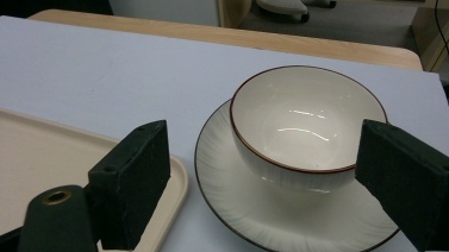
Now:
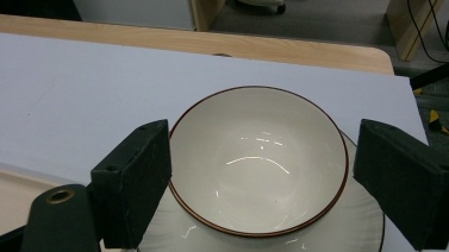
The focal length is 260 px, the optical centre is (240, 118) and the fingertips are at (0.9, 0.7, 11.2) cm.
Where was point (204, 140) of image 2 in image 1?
[256, 109]
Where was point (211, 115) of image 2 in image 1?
[264, 88]
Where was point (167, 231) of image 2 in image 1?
[223, 184]
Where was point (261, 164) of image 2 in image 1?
[303, 135]
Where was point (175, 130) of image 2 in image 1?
[235, 97]
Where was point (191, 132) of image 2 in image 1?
[247, 101]
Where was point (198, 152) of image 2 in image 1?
[251, 119]
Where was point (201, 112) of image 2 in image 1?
[257, 84]
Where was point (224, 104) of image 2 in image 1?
[275, 79]
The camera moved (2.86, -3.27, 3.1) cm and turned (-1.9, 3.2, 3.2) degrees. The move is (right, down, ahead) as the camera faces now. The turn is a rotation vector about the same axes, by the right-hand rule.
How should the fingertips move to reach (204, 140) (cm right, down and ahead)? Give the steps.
Same point in image 1: (256, 109)
Lens distortion: small
Without the rotation = (256, 109) rotated by (1.9, -3.2, -3.2) degrees = (241, 100)
Disparity in y = 100 - 140 = -40 px
Pixels from centre = 100 - 118 = -18 px
Depth = (focal length · move down - pixels from centre · move ahead) / disparity = (260 · (-3.27) - (-18) · 3.1) / (-40) = (-850.2 - (-55.8)) / (-40) = -794.4 / (-40) = 19.9 cm
Right of the camera = (x - centre x) · depth / focal length = (204 - 240) · 19.9 / 260 = -2.8 cm
Down from the camera = (y - centre y) · depth / focal length = (140 - 118) · 19.9 / 260 = 1.7 cm
From the fingertips = (right, down, depth) - fingertips = (-2.8, 1.7, 19.9) - (0.9, 0.7, 11.2) = (-3.7, 1.0, 8.7) cm
Between the fingers? no
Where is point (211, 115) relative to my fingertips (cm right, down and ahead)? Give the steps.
Same point in image 1: (264, 88)
Lens distortion: small
Without the rotation = (264, 88) rotated by (1.9, -3.2, -3.2) degrees = (248, 78)
Disparity in x = 248 - 211 = 37 px
Pixels from centre = 248 - 240 = 8 px
Depth = (focal length · move right - pixels from centre · move ahead) / disparity = (260 · 2.86 - 8 · 3.1) / 37 = (743.6 - 24.8) / 37 = 718.8 / 37 = 19.4 cm
Right of the camera = (x - centre x) · depth / focal length = (211 - 240) · 19.4 / 260 = -2.2 cm
Down from the camera = (y - centre y) · depth / focal length = (115 - 118) · 19.4 / 260 = -0.2 cm
From the fingertips = (right, down, depth) - fingertips = (-2.2, -0.2, 19.4) - (0.9, 0.7, 11.2) = (-3.1, -0.9, 8.2) cm
Between the fingers? no
